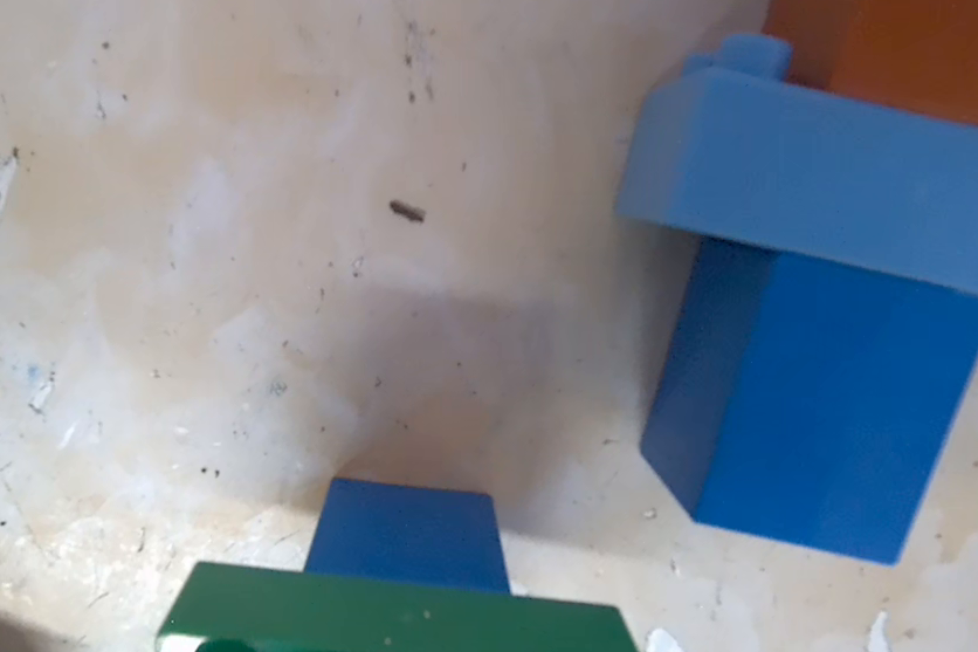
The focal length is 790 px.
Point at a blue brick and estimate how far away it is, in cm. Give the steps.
Location: (393, 533)
Endpoints: (318, 524), (501, 544)
Size in the image = √((501 - 318)² + (544 - 524)²) = 184 px
Physical size ≈ 3.2 cm
Distance = focal length × physical size / size in the image = 790 × 3.2 / 184 = 13.7 cm
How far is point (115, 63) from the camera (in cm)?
13.8
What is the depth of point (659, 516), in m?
0.15
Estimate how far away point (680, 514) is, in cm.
15.3
